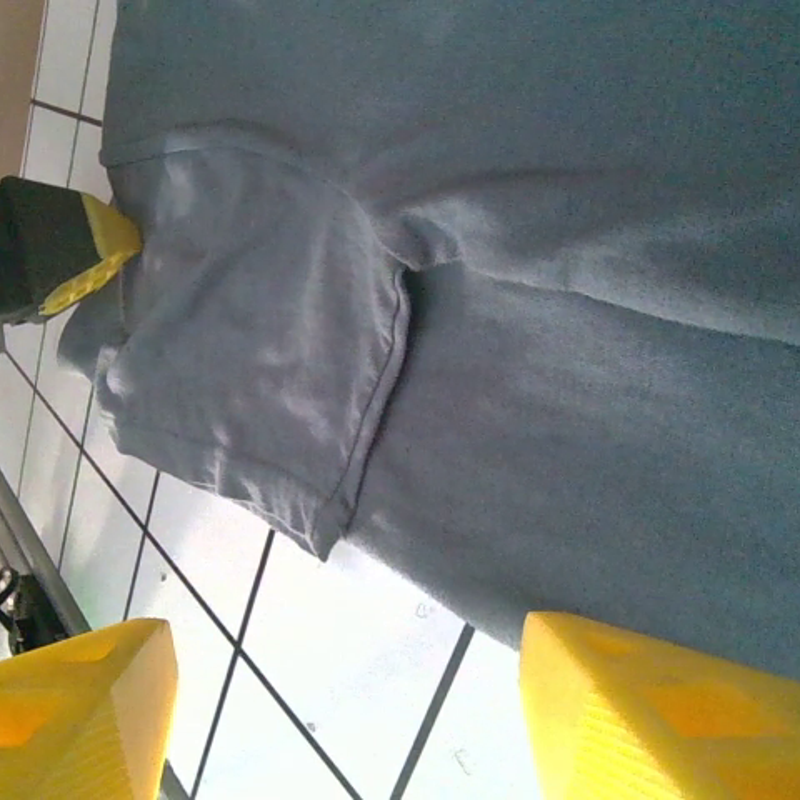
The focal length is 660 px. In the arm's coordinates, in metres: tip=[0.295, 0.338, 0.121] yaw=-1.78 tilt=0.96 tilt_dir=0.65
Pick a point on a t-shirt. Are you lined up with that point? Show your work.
T-shirt: at (582, 219)
Where the gripper would land if lowered straight down: (654, 566)
Gap right in the picture ≈ -0.005 m
Gap up in the picture ≈ 0.087 m
Picture right, in the arm's axes = (cos(yaw), sin(yaw)) = (cos(-1.78), sin(-1.78)) = (-0.208, -0.978)
Picture up, in the arm's axes = (-sin(yaw), cos(yaw)) = (0.978, -0.208)
Move = gap right * picture right + gap up * picture up = -0.005 * (-0.208, -0.978) + 0.087 * (0.978, -0.208) = (0.086, -0.013) m
Target = tip + move = (0.295, 0.338) + (0.086, -0.013) = (0.381, 0.325) m
Length of the move = sqrt(0.086^2 + (-0.013)^2) = 0.087 m
Lined up (within 0.02 m)? 0.087 >= 0.02, so no
